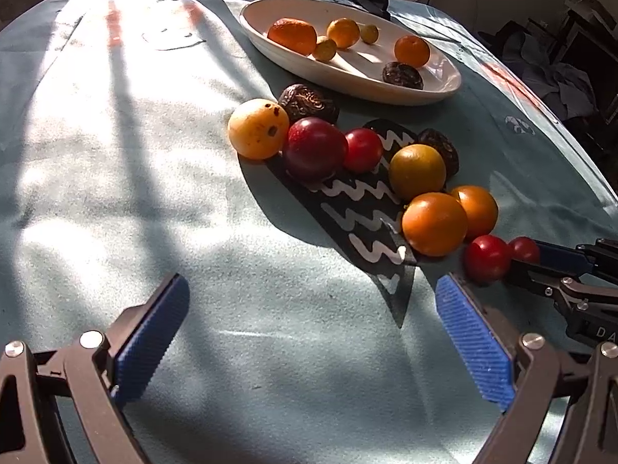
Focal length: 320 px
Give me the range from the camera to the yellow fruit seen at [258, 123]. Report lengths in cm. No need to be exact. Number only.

18

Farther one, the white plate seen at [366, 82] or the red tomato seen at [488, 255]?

white plate

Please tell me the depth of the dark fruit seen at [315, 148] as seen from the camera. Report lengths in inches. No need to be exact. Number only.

7

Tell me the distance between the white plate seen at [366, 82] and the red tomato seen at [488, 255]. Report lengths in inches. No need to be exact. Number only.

6

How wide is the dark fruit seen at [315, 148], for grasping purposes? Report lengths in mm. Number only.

36

